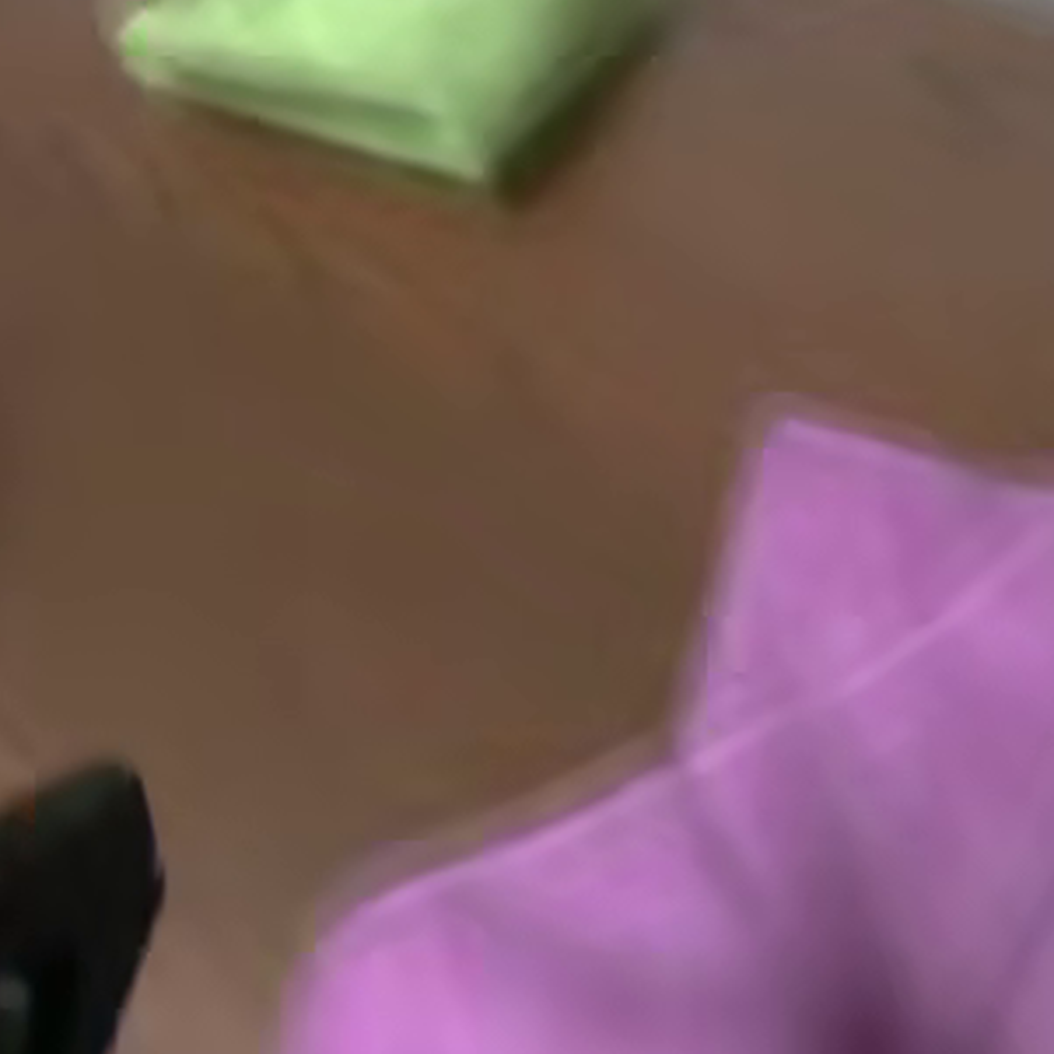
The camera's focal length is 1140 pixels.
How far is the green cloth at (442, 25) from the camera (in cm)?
46.0
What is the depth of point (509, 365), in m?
0.371
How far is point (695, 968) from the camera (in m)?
0.246
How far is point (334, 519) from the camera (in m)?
0.327
